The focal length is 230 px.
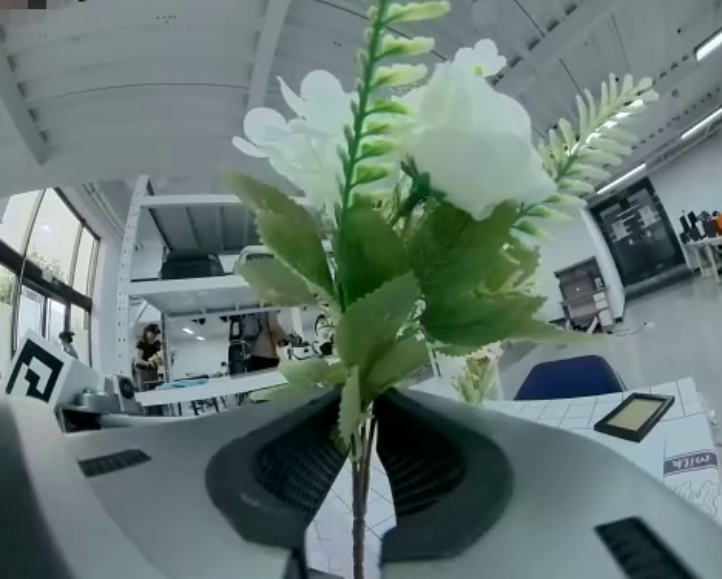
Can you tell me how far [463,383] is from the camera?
15.86 inches

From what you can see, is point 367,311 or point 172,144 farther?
point 172,144

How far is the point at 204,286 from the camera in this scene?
0.876 metres

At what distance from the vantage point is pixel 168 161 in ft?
5.462

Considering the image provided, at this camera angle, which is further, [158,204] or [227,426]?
[158,204]

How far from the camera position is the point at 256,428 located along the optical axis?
6.4 cm

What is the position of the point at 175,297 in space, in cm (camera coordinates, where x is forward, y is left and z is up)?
(91.4, 85.7, -4.9)

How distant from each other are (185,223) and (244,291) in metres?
0.545

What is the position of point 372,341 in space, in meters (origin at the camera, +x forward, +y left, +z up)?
(0.096, -0.005, -0.022)

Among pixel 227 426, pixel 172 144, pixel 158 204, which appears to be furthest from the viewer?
pixel 172 144

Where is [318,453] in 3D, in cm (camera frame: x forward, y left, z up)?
(8.3, 1.7, -6.6)

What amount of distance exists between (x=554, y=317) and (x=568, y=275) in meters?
0.914

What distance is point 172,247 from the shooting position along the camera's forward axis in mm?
1265

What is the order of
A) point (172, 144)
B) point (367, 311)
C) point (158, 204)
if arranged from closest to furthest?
1. point (367, 311)
2. point (158, 204)
3. point (172, 144)

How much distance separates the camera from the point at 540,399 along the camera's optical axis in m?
0.633

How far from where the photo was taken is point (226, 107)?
1.385 metres

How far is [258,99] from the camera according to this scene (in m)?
1.248

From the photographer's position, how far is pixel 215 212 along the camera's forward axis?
1.101m

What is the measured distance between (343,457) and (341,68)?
2131 mm

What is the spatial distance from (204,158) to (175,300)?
1.636 metres

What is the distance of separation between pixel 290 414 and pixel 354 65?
212.9 cm

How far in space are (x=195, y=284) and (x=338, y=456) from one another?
102.8 cm
